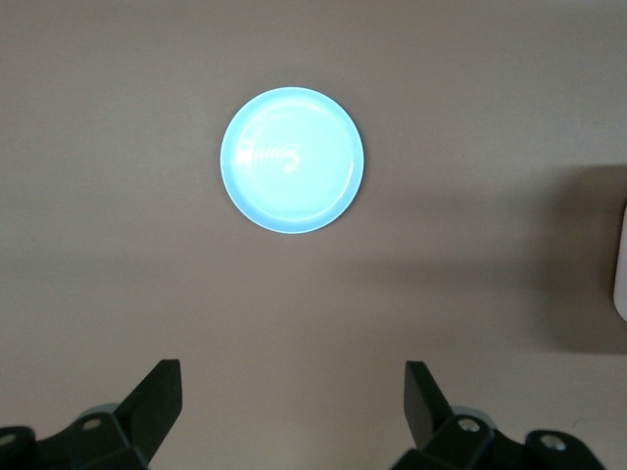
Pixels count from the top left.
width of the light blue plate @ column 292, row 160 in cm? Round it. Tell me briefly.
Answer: About 19 centimeters across.
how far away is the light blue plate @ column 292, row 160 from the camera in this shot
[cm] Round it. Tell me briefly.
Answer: About 50 centimeters from the camera.
